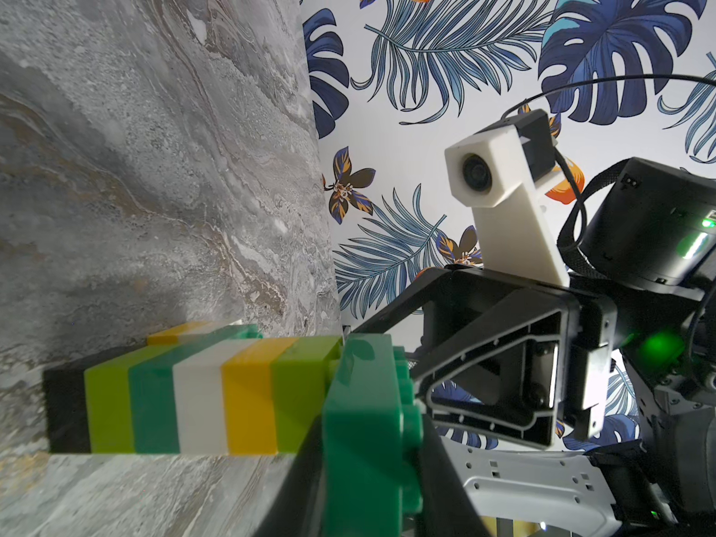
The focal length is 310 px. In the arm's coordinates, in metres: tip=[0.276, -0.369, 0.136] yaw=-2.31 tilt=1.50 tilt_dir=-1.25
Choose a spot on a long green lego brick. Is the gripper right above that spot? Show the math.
Long green lego brick: pixel (152, 382)
Spot straight below the gripper: (27, 441)
Gap right in the picture ≈ -0.005 m, after correcting for the viewing angle (in raw pixels, the point is right of the landing spot)
Gap up in the picture ≈ 0.017 m
Picture right, in the arm's axes = (cos(yaw), sin(yaw)) = (cos(-2.31), sin(-2.31)) = (-0.674, -0.739)
Picture up, in the arm's axes = (-sin(yaw), cos(yaw)) = (0.739, -0.674)
Move = gap right × picture right + gap up × picture up = -0.005 × (-0.674, -0.739) + 0.017 × (0.739, -0.674) = (0.016, -0.008) m
Goal = tip + move = (0.276, -0.369) + (0.016, -0.008) = (0.292, -0.377) m
Distance to move = √(0.016² + (-0.008)²) = 0.018 m
Lined up (within 0.02 m)? 0.018 < 0.02, so yes
